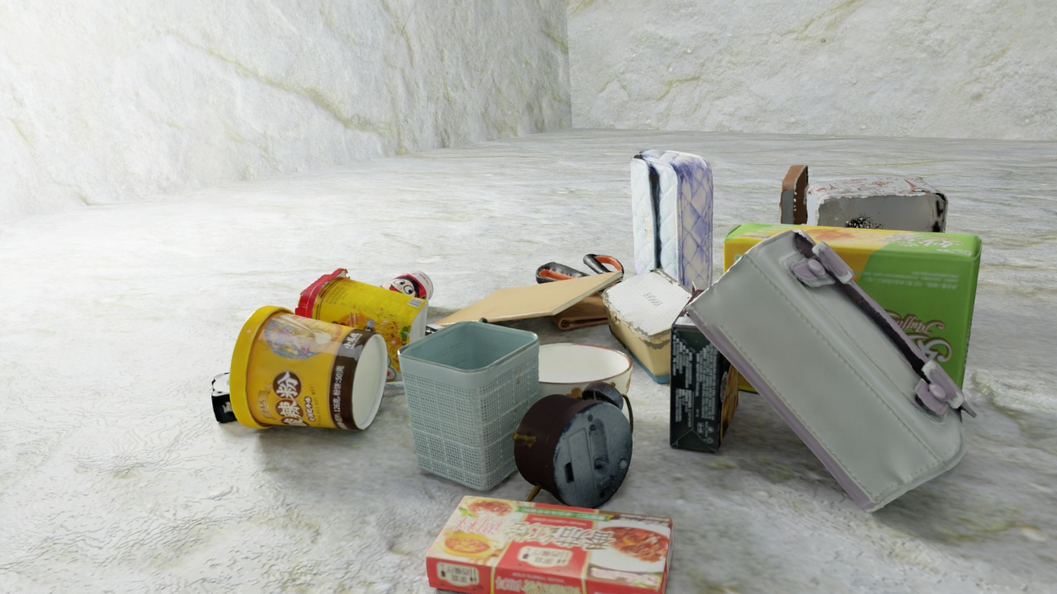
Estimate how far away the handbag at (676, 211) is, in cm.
102.8
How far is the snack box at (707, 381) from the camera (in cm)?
67.6
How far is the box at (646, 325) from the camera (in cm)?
83.3
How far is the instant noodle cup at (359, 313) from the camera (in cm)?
83.7
